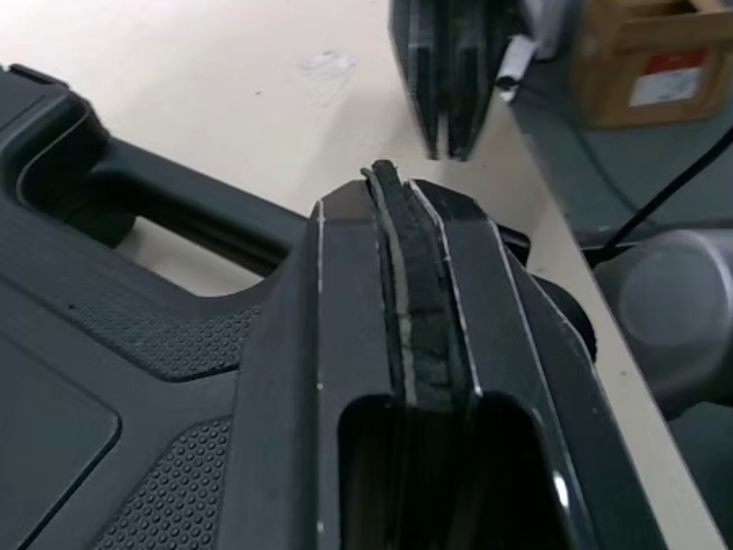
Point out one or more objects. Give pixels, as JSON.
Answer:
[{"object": "cardboard box", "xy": [658, 35]}]

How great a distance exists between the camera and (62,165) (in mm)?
205

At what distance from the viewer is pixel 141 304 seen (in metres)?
0.151

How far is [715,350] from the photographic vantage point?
336 mm

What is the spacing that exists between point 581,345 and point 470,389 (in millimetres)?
15

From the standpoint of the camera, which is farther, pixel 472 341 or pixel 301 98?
pixel 301 98

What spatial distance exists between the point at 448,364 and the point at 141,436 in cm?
8.9

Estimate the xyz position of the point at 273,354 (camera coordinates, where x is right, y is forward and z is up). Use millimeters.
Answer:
(-9, 64, -8)

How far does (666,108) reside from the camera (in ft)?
3.799

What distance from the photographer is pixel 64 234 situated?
0.170 m

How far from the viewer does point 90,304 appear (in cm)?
15.2

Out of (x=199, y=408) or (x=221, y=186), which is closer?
(x=199, y=408)

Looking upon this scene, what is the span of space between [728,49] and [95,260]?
120.0 cm

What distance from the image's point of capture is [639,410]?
0.658ft

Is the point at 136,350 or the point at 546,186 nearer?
the point at 136,350

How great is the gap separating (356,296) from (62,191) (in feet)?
0.578

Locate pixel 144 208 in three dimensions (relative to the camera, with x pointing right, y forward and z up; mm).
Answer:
(-78, 221, 24)

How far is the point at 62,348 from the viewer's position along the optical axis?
0.473 ft
